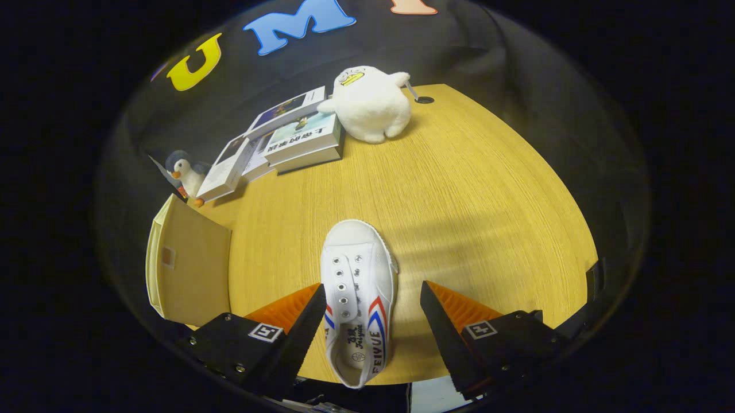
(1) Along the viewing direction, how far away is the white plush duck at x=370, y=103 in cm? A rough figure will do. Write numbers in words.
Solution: Twenty-nine centimetres
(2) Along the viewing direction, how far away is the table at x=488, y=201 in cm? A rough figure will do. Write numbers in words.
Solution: Twenty-five centimetres
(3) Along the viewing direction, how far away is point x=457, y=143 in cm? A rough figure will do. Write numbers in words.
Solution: Thirty-two centimetres
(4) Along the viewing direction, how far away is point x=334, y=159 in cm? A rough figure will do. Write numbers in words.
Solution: Thirty-seven centimetres
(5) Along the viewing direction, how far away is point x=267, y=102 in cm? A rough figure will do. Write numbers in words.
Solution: Fifty-four centimetres
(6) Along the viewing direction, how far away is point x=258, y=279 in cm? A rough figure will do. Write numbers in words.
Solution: Twenty-seven centimetres
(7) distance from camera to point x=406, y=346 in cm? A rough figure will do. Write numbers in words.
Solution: Eighteen centimetres
